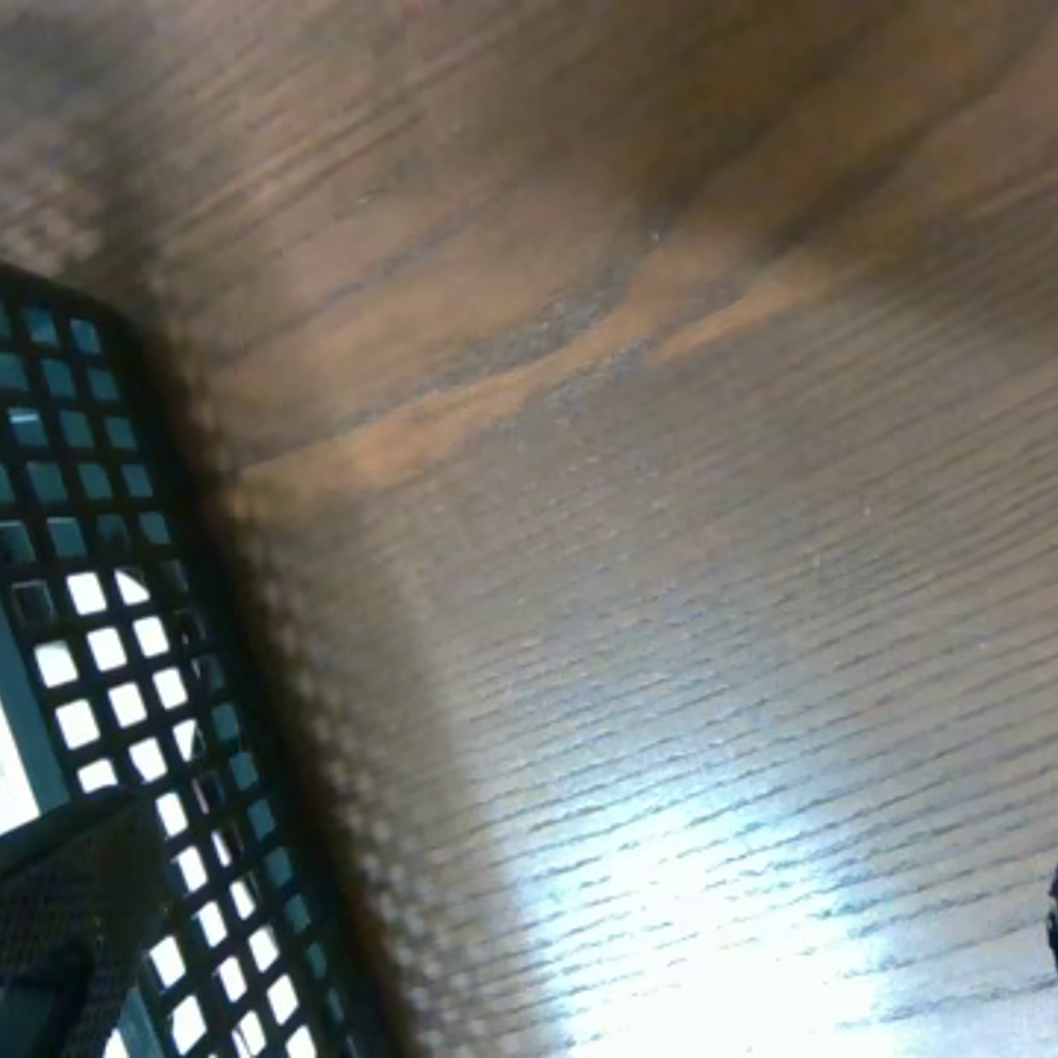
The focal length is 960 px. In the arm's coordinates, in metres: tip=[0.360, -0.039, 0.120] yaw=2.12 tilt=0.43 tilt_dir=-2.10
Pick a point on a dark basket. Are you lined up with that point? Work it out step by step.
Dark basket: pixel (86, 583)
Spot straight below the gripper: (720, 645)
Gap right in the picture ≈ -0.130 m
Gap up in the picture ≈ 0.015 m
Picture right, in the arm's axes = (cos(yaw), sin(yaw)) = (cos(2.12), sin(2.12)) = (-0.522, 0.853)
Picture up, in the arm's axes = (-sin(yaw), cos(yaw)) = (-0.853, -0.522)
Move = gap right × picture right + gap up × picture up = -0.130 × (-0.522, 0.853) + 0.015 × (-0.853, -0.522) = (0.055, -0.119) m
Goal = tip + move = (0.360, -0.039) + (0.055, -0.119) = (0.415, -0.158) m
Length of the move = √(0.055² + (-0.119)²) = 0.131 m
Lined up (within 0.02 m)? 0.131 ≥ 0.02, so no
